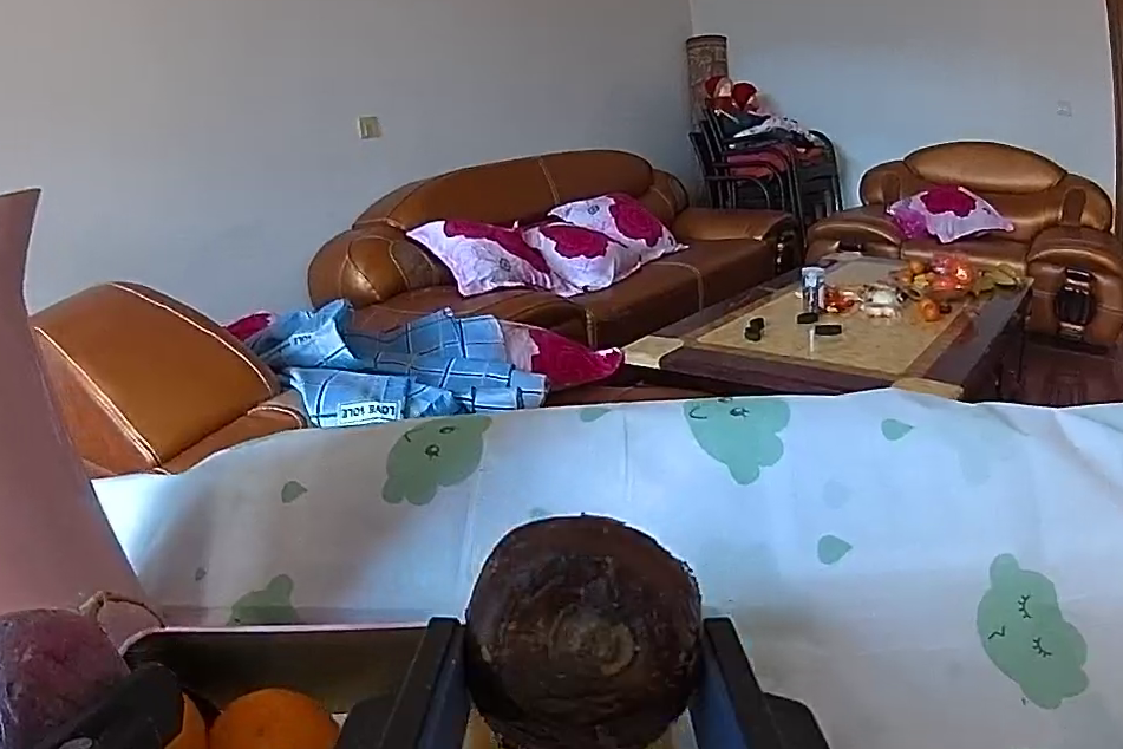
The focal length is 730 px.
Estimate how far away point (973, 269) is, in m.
1.796
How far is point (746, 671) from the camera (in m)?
0.099
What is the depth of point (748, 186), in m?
3.699
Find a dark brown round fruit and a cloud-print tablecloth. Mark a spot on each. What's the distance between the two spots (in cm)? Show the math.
Dark brown round fruit: at (585, 652), depth ≈ 10.6 cm
Cloud-print tablecloth: at (1096, 583), depth ≈ 24.1 cm
Offset across the image ≈ 21.6 cm
Depth offset = 24.1 - 10.6 = 13.5 cm
Straight-line distance = √(offset across the image² + depth offset²) = √(21.6² + 13.5²) = 25.5 cm
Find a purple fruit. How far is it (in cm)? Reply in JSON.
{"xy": [28, 695], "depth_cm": 11.2}
